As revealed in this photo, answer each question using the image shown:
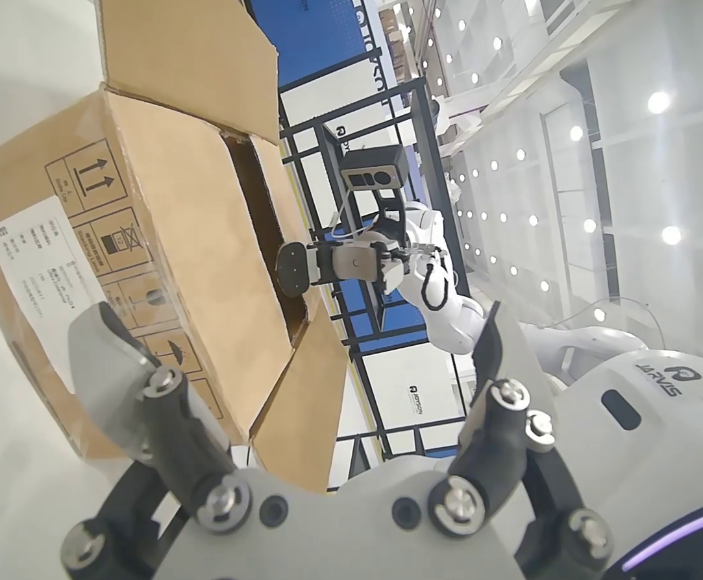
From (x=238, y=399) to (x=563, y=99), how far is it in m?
6.126

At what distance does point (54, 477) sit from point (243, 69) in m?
0.403

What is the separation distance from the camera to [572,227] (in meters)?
5.095

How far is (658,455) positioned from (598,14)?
5144 millimetres

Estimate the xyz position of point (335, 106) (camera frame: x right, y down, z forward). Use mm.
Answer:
(-151, -1718, 2887)

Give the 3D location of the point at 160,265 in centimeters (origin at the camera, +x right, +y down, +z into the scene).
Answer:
(-11.2, -1.5, 17.7)

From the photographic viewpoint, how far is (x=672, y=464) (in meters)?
0.282

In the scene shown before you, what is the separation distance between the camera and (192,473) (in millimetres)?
62

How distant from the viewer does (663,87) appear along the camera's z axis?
3.363m

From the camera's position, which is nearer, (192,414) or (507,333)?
(192,414)

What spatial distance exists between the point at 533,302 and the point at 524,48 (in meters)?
4.303

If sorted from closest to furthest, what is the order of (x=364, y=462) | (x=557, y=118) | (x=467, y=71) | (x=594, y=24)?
(x=364, y=462)
(x=594, y=24)
(x=557, y=118)
(x=467, y=71)

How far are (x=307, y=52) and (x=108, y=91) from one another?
331.5 centimetres

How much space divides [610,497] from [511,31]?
608.4 cm

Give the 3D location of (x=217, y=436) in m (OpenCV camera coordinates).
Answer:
(-0.033, 0.037, 0.076)

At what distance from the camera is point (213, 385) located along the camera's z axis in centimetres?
20.2

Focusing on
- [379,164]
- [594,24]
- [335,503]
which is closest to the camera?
[335,503]

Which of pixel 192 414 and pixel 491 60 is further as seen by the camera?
pixel 491 60

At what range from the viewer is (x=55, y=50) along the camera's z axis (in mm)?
281

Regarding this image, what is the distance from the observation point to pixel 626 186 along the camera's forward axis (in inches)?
162.44

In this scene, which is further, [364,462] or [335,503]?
[364,462]

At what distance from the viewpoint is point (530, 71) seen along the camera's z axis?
169.46 inches

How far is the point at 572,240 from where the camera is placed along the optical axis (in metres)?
5.150
